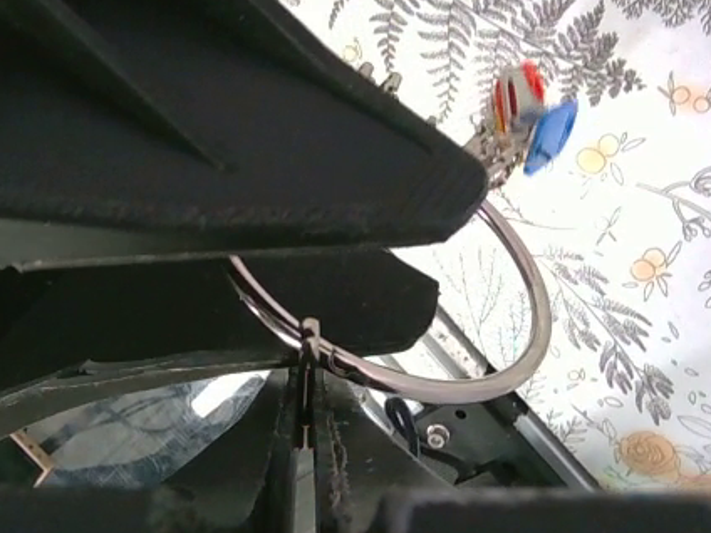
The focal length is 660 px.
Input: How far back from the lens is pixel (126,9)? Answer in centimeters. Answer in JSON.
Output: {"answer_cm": 9.7}
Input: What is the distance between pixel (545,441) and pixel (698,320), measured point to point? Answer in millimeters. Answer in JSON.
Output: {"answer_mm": 105}
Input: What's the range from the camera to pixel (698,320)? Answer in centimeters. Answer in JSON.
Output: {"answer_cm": 31.4}
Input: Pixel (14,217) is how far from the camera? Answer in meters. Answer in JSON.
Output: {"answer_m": 0.075}
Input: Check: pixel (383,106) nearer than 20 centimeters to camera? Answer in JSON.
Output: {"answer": true}
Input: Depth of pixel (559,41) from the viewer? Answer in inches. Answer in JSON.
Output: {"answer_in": 11.4}
